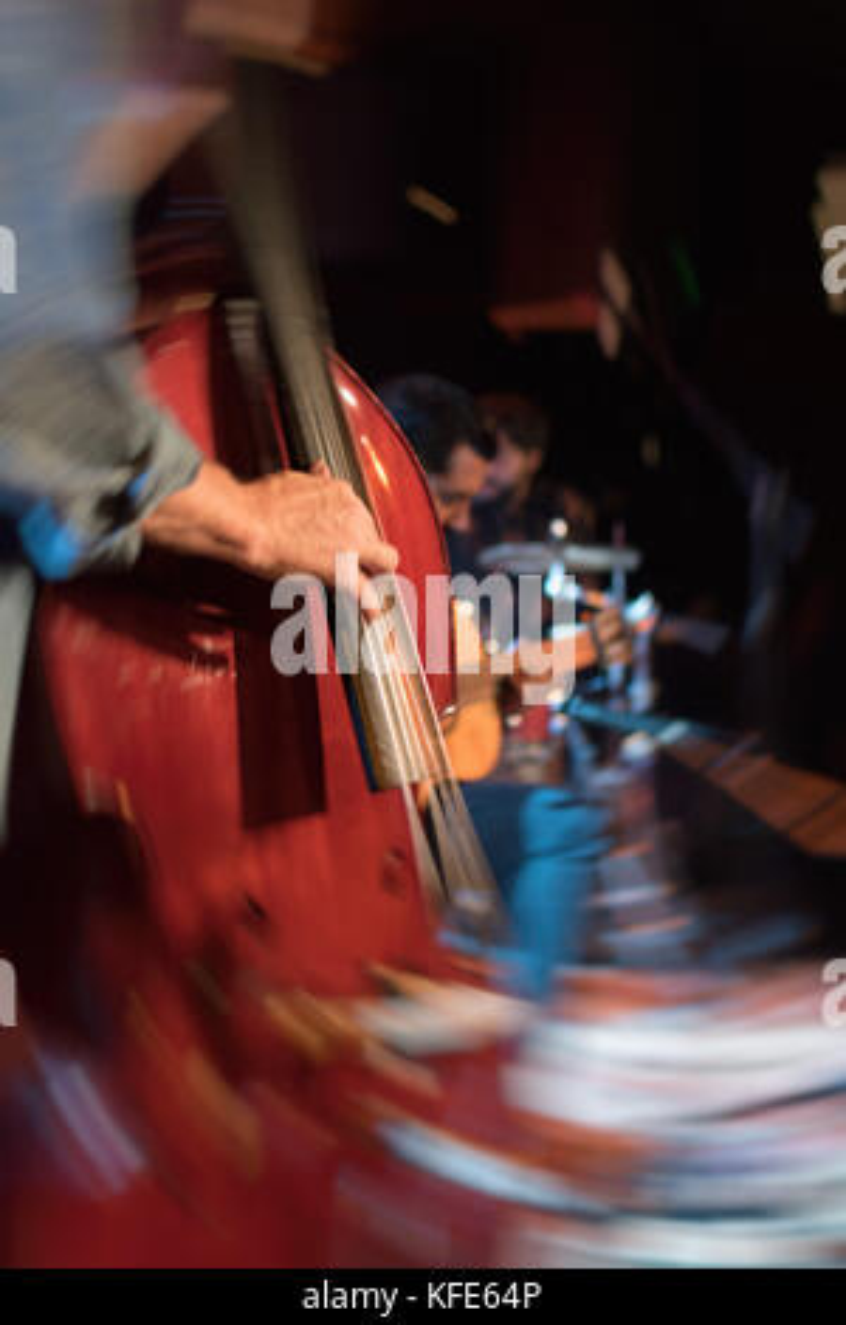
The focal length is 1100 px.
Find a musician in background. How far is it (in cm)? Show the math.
Position in the image: (506, 816)
Edge pixels: (427, 376), (545, 990)
Apparent span = √((545 − 427)² + (990 − 376)²) = 625 px
Real span ≈ 112.0 cm
Distance = focal length × real span / apparent span = 1100 × 112.0 / 625 = 197.1 cm
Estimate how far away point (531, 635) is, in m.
1.937
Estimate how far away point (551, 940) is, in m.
1.982
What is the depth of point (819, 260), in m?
2.059
